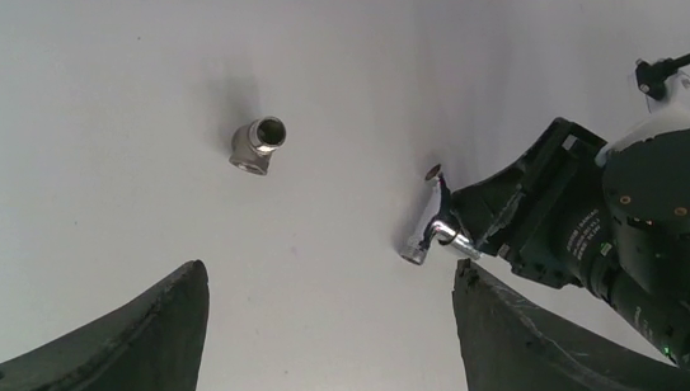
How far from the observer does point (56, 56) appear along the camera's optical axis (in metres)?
0.329

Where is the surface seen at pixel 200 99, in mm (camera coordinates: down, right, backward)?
(-64, -97, -365)

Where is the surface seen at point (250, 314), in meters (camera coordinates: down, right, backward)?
(0.081, -0.064, -0.369)

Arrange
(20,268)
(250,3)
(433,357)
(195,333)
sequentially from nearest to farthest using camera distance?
(195,333), (20,268), (250,3), (433,357)

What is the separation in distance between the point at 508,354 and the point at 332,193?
0.306m

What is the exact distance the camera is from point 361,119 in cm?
41.7

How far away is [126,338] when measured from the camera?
9.1 cm

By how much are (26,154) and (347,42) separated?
0.233 metres

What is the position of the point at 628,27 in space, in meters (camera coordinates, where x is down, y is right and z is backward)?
(-0.171, 0.287, -0.559)

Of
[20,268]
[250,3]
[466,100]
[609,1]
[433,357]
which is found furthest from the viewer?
[609,1]

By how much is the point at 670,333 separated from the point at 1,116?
377 mm

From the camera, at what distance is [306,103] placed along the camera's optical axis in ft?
1.309

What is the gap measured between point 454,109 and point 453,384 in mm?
224

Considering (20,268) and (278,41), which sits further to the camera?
(278,41)

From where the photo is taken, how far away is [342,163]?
40.8 cm

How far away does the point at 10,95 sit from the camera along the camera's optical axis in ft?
1.042

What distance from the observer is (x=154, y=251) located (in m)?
0.346

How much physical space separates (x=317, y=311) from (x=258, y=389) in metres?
0.066

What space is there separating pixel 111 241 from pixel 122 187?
0.114 feet

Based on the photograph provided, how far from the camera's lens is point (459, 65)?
18.18 inches

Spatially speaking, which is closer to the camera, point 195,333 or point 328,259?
point 195,333

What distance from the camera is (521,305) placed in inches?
4.30
